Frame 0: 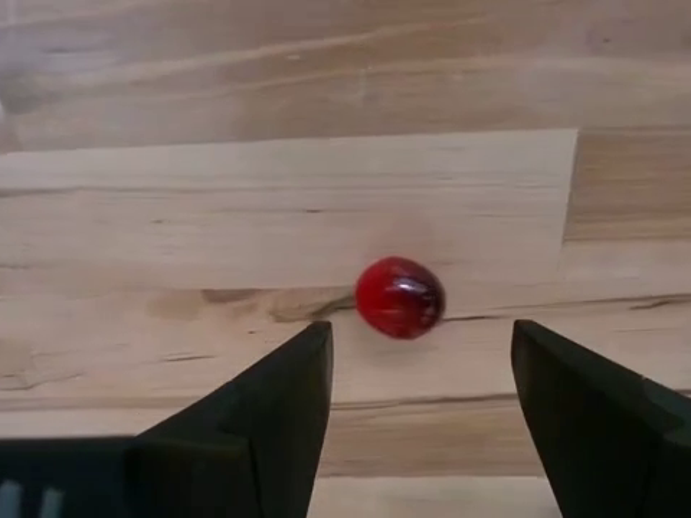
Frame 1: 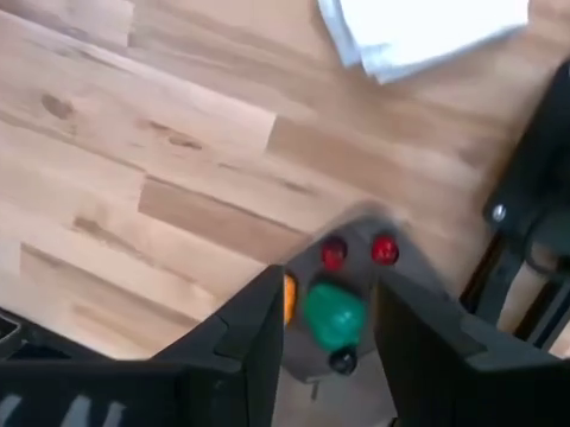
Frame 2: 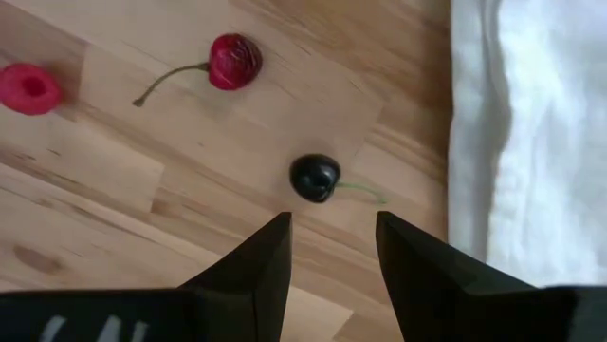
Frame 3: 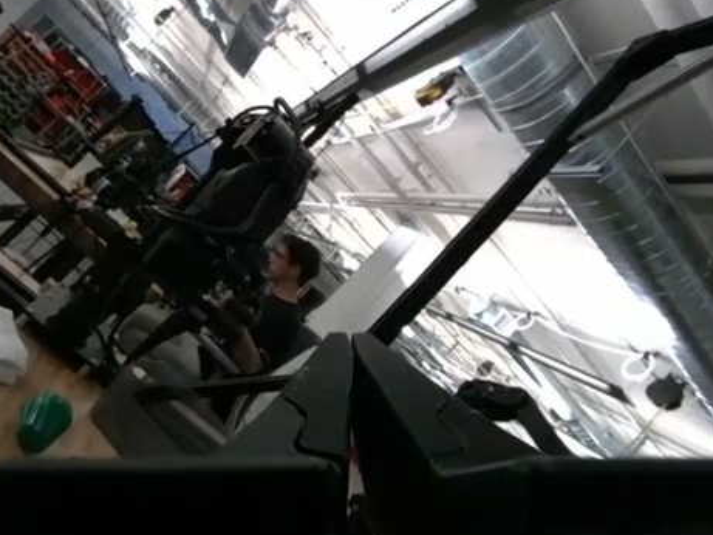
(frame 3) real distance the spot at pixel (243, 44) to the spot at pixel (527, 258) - 3265 mm.
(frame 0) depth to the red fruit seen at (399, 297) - 120 mm.
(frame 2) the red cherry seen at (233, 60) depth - 127 mm.
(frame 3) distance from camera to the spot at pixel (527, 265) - 4265 mm.
